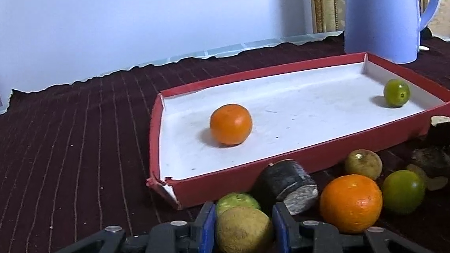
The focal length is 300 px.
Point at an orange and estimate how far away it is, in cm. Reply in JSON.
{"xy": [230, 125], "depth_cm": 28.4}
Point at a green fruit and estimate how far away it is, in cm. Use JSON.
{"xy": [396, 93], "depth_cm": 31.3}
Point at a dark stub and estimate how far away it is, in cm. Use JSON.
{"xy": [289, 186], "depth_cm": 19.7}
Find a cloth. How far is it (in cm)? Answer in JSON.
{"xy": [49, 160], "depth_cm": 31.9}
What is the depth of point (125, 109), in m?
0.420
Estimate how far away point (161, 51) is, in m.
0.905
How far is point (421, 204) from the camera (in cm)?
19.3
